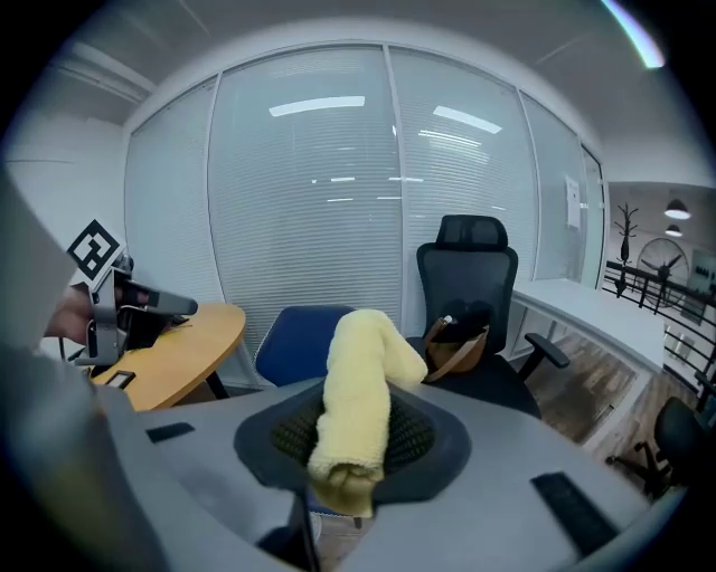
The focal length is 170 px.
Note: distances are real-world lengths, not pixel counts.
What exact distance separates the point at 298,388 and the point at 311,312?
0.48m

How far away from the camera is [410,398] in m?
0.07

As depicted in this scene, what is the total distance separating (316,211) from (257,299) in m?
0.59

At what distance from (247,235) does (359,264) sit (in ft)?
2.03

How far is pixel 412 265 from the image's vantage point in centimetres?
86.8

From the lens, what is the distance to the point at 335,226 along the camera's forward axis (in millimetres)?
797

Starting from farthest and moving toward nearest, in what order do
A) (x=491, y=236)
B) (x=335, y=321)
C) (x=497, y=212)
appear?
1. (x=497, y=212)
2. (x=491, y=236)
3. (x=335, y=321)

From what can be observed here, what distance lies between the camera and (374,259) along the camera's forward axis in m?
0.86

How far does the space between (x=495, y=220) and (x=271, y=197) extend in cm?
109.1

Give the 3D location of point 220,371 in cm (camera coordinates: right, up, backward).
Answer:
(-108.8, -64.8, -104.2)

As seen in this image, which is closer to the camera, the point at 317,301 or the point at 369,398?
the point at 369,398

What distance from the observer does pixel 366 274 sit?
87.7 centimetres

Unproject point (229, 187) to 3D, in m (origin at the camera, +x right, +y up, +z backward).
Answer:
(-0.686, 0.553, -0.691)

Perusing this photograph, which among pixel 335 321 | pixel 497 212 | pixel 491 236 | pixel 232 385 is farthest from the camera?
pixel 232 385

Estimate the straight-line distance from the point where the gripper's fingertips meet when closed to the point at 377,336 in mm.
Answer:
31

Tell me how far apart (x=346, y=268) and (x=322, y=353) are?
46.8 centimetres

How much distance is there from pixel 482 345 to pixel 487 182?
0.91m

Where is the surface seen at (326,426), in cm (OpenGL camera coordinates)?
(-1.6, -7.1, -7.2)

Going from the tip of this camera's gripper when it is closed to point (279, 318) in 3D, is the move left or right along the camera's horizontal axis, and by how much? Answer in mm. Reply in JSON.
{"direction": "left", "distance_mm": 270}

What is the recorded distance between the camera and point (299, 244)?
0.81 metres

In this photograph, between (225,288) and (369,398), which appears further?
(225,288)

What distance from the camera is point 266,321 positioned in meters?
0.93

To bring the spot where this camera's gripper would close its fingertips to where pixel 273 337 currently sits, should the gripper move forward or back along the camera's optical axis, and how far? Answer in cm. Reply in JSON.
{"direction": "forward", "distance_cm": 42.8}

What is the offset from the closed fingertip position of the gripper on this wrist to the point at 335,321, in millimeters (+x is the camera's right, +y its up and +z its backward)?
(-67, -48, -427)

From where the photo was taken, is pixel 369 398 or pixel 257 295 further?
pixel 257 295

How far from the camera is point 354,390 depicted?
0.265ft

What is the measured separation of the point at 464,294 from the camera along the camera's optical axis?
28.53 inches
